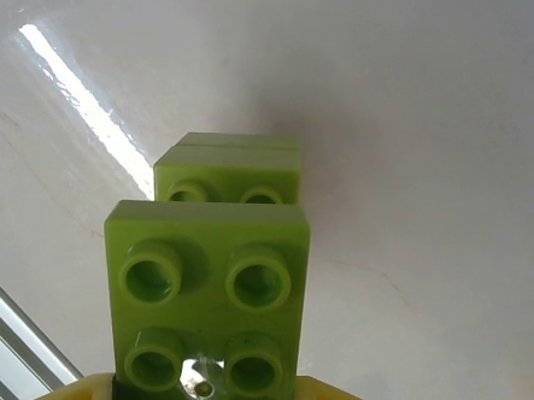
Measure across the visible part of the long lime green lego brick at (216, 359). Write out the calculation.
Real size ≈ 3.2 cm
Endpoints: (116, 359), (295, 359)
Apparent size = 295 - 116 = 179 px
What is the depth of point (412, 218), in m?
0.174
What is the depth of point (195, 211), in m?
0.078
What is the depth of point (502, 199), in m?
0.166
